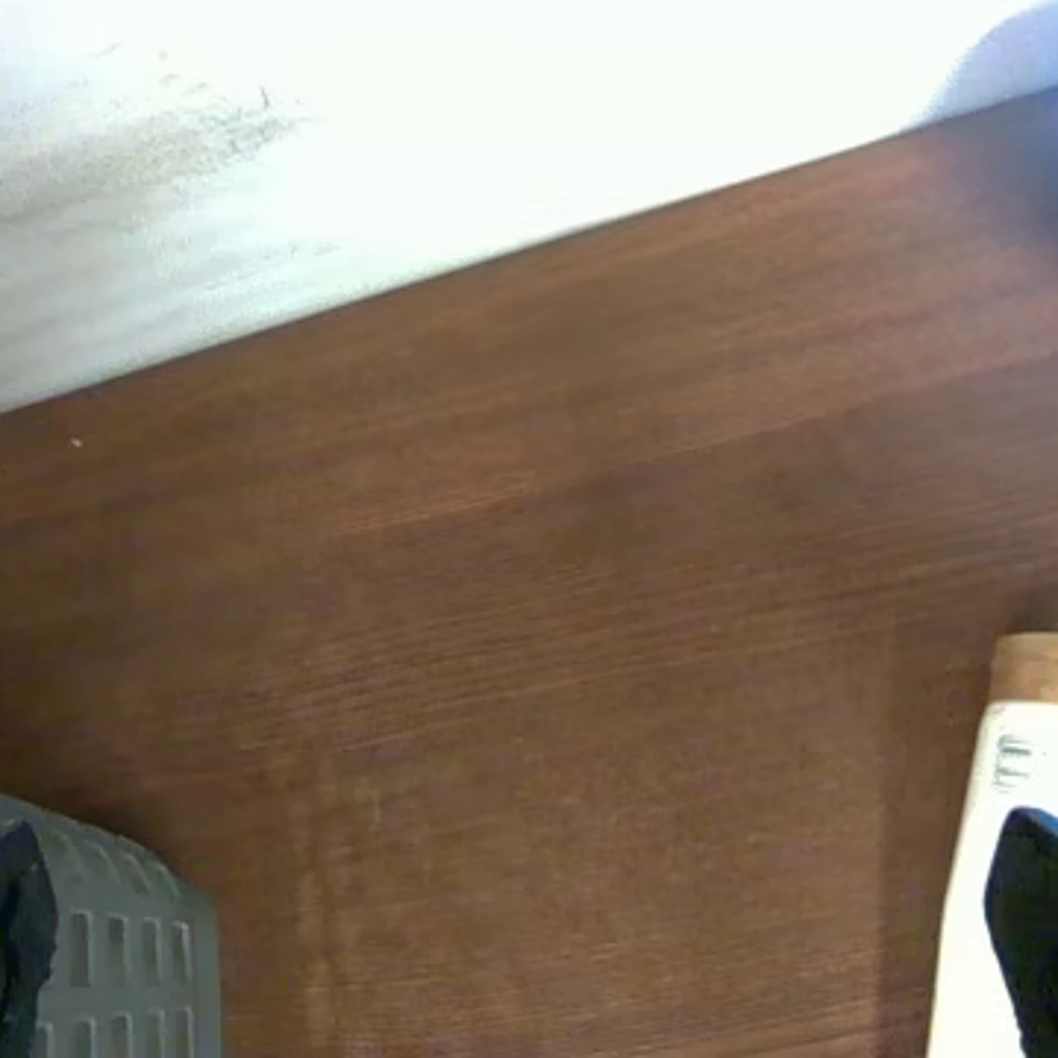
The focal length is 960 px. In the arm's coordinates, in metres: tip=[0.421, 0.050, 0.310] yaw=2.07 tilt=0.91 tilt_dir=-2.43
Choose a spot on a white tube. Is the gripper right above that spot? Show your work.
White tube: at (1056, 753)
Going straight down, the gripper lands at: (734, 941)
Error right in the picture ≈ 0.119 m
Error up in the picture ≈ 0.059 m
Picture right, in the arm's axes = (cos(yaw), sin(yaw)) = (cos(2.07), sin(2.07)) = (-0.479, 0.878)
Picture up, in the arm's axes = (-sin(yaw), cos(yaw)) = (-0.878, -0.479)
Move = error right * picture right + error up * picture up = 0.119 * (-0.479, 0.878) + 0.059 * (-0.878, -0.479) = (-0.109, 0.076) m
Goal = tip + move = (0.421, 0.050) + (-0.109, 0.076) = (0.312, 0.126) m
Distance to move = sqrt((-0.109)^2 + 0.076^2) = 0.133 m
Lined up (within 0.02 m)? 0.133 >= 0.02, so no
